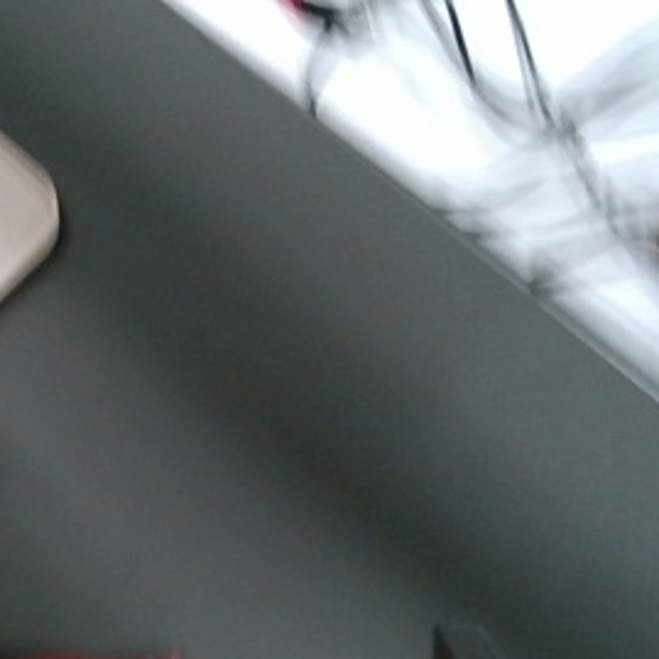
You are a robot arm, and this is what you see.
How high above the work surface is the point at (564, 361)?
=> Its height is 0.0 cm.
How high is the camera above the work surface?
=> The camera is at 58.9 cm.
